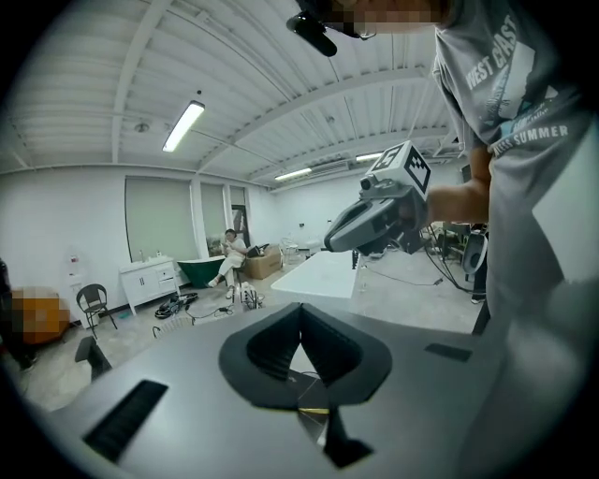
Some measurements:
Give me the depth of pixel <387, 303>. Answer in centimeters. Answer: Estimated at 154.3 centimeters.
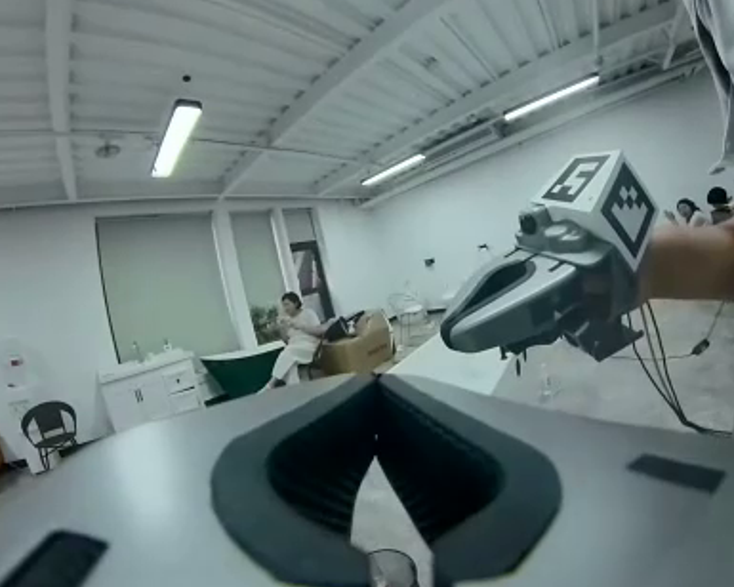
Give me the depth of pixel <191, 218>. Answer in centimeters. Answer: Estimated at 356.4 centimeters.
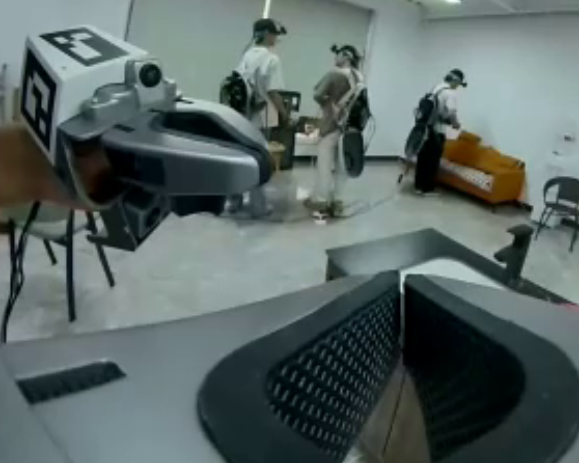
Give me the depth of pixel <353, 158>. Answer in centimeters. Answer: Estimated at 277.3 centimeters.
